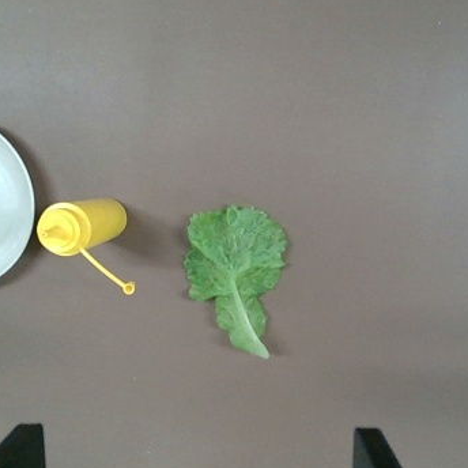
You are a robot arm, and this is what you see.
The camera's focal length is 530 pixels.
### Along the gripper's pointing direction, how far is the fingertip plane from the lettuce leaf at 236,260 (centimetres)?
42.7 centimetres

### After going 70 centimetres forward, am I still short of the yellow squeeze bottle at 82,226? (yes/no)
no

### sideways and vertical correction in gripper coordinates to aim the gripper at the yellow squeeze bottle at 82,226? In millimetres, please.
left by 128 millimetres and up by 43 millimetres

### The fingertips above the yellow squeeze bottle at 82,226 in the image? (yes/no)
no

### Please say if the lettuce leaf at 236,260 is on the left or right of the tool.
right

